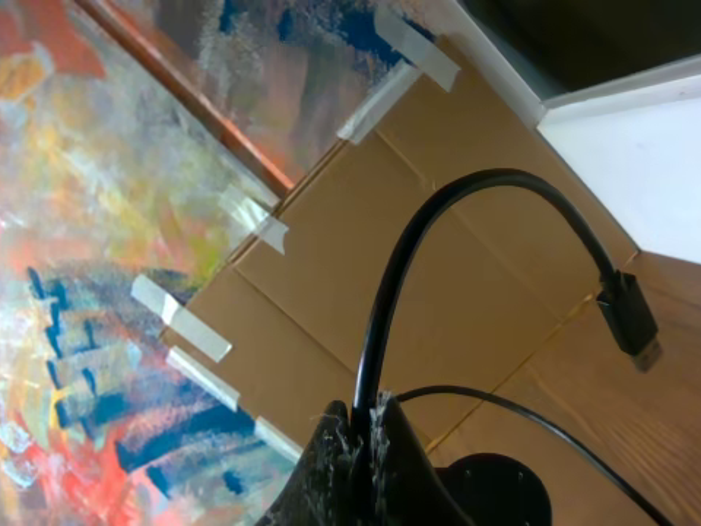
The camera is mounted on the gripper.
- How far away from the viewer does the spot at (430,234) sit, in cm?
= 93.3
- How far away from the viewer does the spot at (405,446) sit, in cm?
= 6.9
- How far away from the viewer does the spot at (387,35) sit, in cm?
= 87.1
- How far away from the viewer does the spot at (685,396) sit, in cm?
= 68.0
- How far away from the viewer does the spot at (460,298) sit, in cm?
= 96.3
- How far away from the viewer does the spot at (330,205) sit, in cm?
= 91.2
